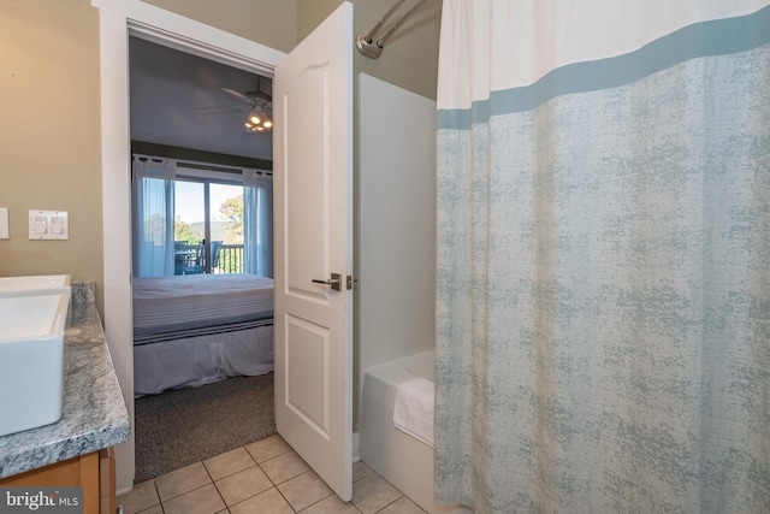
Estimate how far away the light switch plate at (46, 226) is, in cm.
136.5
